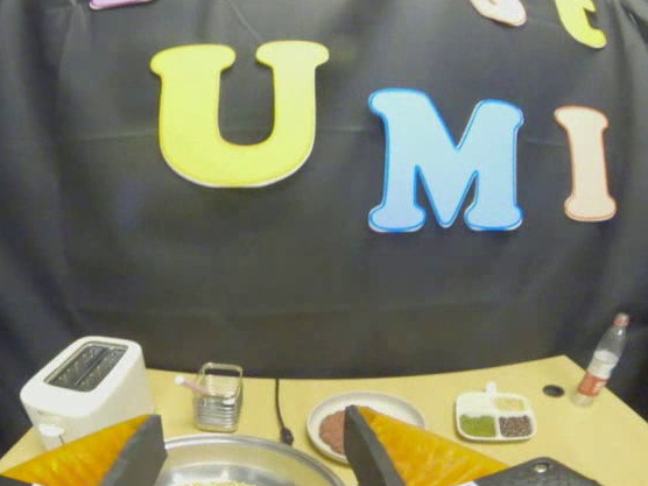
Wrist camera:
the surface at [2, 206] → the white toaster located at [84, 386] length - 58.0 cm
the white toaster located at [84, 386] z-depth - 41.7 cm
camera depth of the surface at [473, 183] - 79.8 cm
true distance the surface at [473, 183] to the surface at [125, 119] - 78.0 cm
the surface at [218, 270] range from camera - 75.6 cm
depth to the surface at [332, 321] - 81.9 cm
